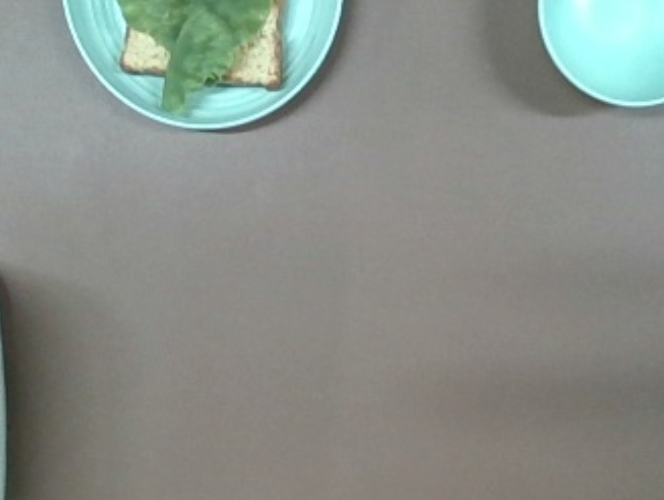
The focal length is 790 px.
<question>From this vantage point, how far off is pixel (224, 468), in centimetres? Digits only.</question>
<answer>63.3</answer>
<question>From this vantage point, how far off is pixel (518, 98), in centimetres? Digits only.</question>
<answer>58.8</answer>
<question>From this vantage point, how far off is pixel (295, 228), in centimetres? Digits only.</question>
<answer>60.8</answer>
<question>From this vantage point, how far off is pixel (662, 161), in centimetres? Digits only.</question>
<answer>58.6</answer>
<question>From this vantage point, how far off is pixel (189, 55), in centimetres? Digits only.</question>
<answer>56.0</answer>
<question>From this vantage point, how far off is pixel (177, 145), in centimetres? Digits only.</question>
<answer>60.7</answer>
